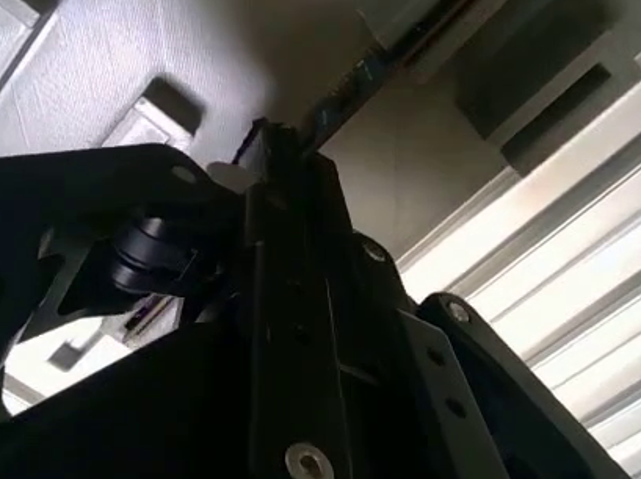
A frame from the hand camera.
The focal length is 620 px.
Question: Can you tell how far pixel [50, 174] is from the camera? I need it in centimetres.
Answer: Around 8.9 centimetres.

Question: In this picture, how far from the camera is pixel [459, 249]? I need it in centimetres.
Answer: Close to 19.8 centimetres.

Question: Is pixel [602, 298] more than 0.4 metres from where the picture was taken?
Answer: No

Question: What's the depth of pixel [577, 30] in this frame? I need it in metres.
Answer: That's 0.153 metres.

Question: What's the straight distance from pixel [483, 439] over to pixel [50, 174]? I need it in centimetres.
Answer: Roughly 7.0 centimetres.

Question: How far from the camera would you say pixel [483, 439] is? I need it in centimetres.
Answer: Estimated at 8.2 centimetres.

